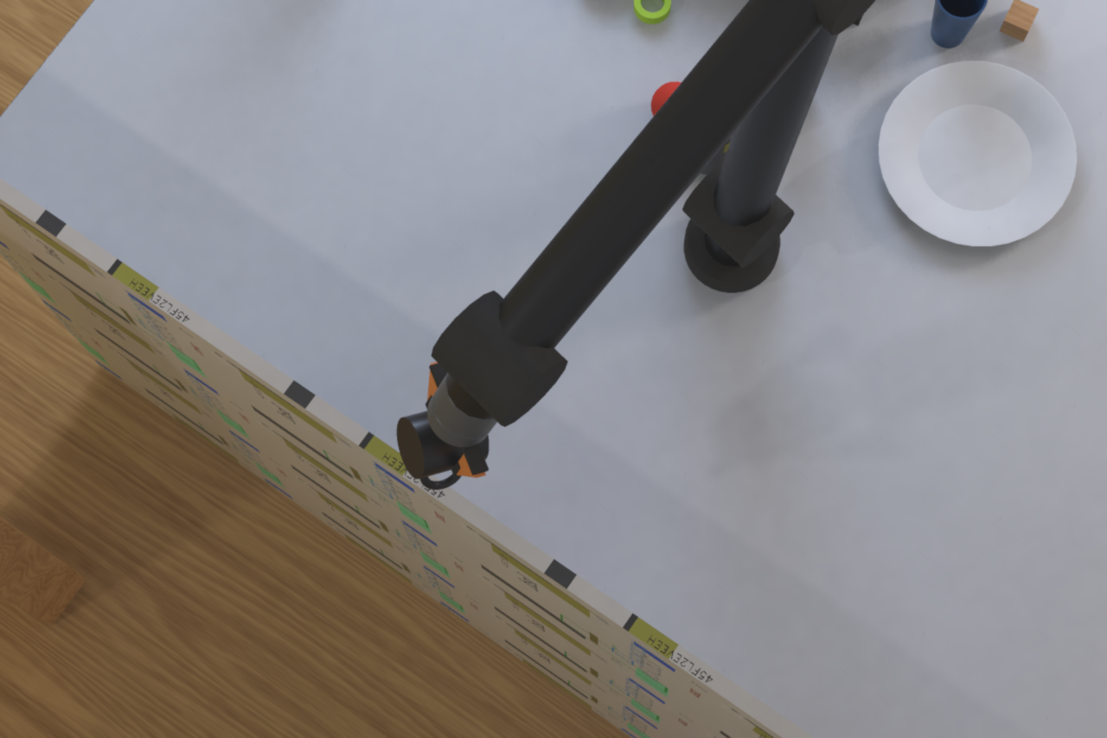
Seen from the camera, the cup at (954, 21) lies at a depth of 271 cm.
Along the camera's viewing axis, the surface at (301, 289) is 274 cm out.
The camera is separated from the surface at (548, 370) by 209 cm.
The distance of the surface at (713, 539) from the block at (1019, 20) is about 79 cm.
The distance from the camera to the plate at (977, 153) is 277 cm.
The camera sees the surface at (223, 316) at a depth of 274 cm.
